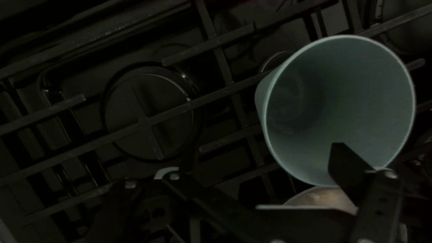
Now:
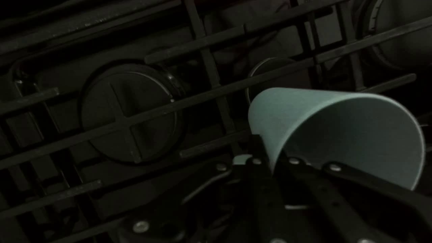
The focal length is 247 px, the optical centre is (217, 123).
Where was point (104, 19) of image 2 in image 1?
[122, 27]
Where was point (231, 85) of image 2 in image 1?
[244, 81]
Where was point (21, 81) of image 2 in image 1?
[47, 90]
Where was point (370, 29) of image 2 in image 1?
[376, 17]
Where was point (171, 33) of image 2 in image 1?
[183, 35]
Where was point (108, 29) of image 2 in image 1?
[125, 35]
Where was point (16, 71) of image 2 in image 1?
[43, 81]
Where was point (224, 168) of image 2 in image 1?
on the gripper
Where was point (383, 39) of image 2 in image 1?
[390, 27]
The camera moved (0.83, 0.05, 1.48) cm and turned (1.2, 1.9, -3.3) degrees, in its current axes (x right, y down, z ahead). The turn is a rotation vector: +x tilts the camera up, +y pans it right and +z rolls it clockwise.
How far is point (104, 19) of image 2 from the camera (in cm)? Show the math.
Match in image 1: (122, 27)
Lens distortion: small
With the camera's turn undone = (122, 27) rotated by (-1.2, -1.9, 3.3) degrees = (119, 26)
Disparity in x = 119 - 104 = 15 px
Pixels from centre = 119 - 217 = -98 px
Depth = (focal length × move right - pixels from centre × move ahead) / disparity = (247 × 0.83 - (-98) × 1.48) / 15 = (205.01 - (-145.04)) / 15 = 350.05 / 15 = 23.3 cm
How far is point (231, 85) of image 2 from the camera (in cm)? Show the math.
Match in image 1: (244, 81)
Lens distortion: small
With the camera's turn undone = (244, 81) rotated by (-1.2, -1.9, 3.3) degrees = (238, 88)
Disparity in x = 238 - 231 = 7 px, too small to triangulate
Estimated depth ≈ 25.6 cm
